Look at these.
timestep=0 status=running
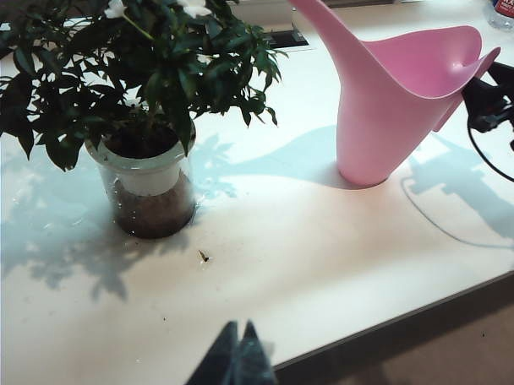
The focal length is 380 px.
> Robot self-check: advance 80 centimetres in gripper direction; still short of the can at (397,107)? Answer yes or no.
No.
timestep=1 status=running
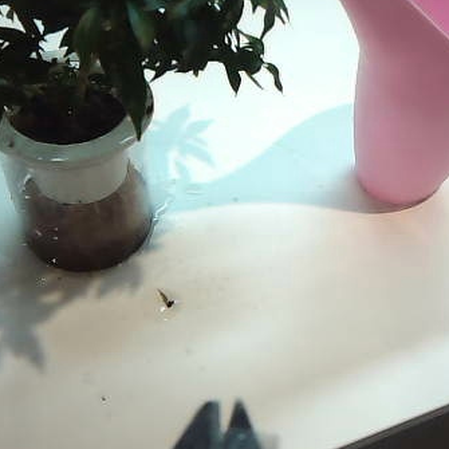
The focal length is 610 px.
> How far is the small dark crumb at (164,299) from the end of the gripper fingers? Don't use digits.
Thirty-nine centimetres.
